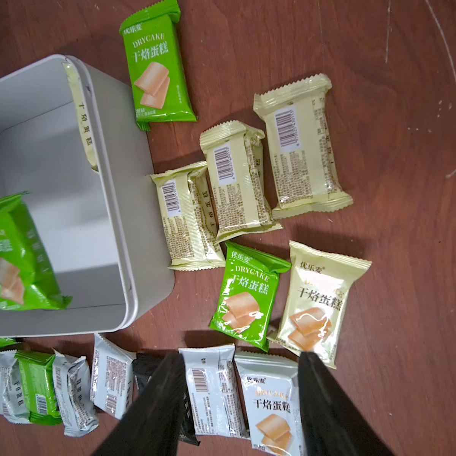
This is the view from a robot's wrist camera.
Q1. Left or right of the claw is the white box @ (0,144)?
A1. Left.

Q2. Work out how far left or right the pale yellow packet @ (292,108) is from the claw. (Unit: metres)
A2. Right: 0.029 metres.

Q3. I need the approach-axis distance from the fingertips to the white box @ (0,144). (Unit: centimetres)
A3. 20.9 centimetres.

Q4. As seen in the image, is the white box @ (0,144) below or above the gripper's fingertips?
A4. Above.

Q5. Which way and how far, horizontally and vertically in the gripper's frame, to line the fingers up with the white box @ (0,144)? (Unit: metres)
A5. Left: 0.259 metres, up: 0.039 metres.

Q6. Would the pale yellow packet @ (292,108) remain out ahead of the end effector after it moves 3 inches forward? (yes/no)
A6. Yes.

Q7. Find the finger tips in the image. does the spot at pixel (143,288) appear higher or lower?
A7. Higher.

